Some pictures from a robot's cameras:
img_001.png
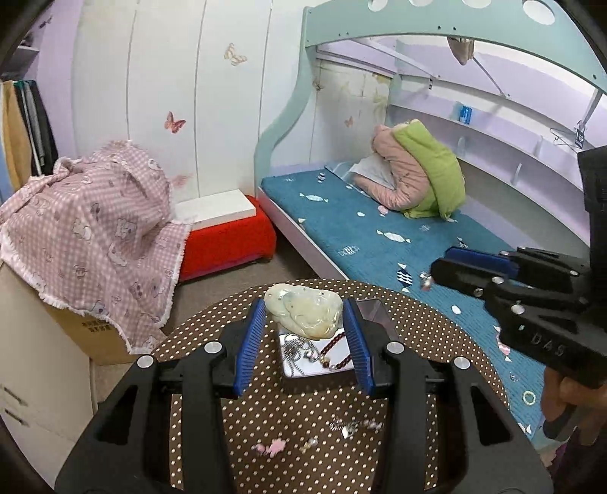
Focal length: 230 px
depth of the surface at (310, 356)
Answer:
It's about 29 cm away.
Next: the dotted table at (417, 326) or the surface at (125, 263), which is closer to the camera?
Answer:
The dotted table at (417, 326) is nearer.
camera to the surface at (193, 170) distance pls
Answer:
About 124 cm from the camera.
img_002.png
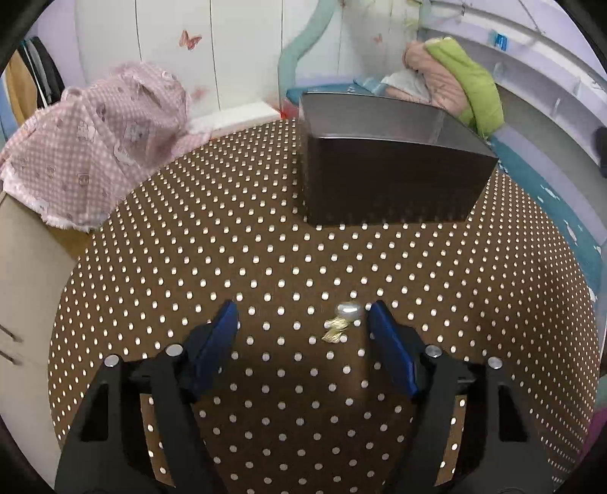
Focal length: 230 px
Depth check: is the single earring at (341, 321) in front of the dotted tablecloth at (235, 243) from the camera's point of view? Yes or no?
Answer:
yes
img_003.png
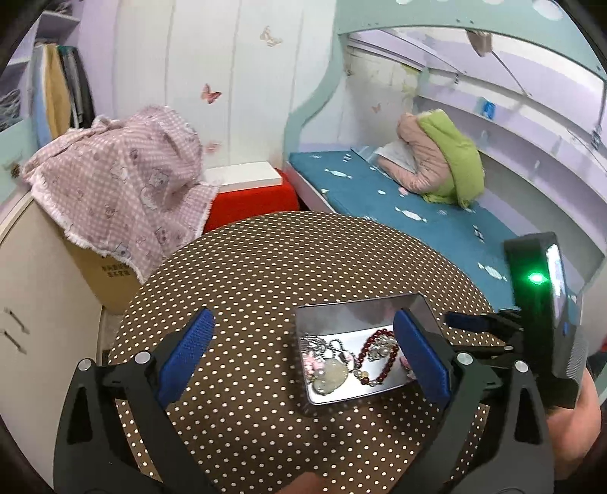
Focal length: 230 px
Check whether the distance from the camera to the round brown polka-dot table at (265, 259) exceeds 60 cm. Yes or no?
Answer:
no
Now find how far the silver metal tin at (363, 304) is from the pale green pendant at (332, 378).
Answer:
About 8 cm apart.
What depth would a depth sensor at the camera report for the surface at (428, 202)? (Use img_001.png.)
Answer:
Approximately 119 cm.
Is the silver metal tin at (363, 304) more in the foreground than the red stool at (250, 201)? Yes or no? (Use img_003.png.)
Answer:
yes
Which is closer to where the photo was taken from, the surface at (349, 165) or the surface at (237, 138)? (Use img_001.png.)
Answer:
The surface at (237, 138).
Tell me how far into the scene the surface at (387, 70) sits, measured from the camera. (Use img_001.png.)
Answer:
It's roughly 141 cm from the lens.
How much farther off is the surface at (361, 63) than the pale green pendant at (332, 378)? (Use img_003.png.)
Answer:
Close to 105 cm.
